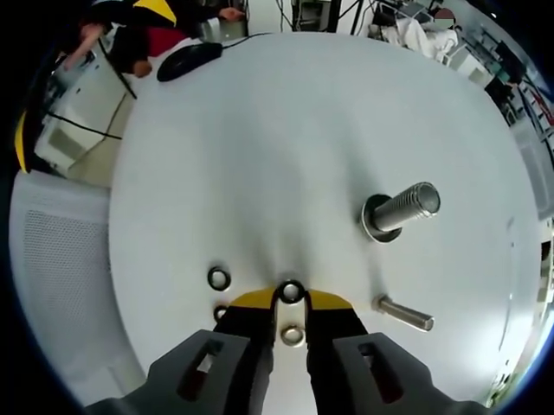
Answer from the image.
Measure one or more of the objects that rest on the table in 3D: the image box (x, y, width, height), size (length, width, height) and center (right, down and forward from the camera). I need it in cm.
- small silver bolt: [373, 182, 68, 50]; [1.9, 1.7, 6.7]; [7.0, 0.5, 9.6] cm
- large silver bolt: [360, 182, 81, 61]; [3.2, 2.7, 6.7]; [6.9, 0.4, 9.6] cm

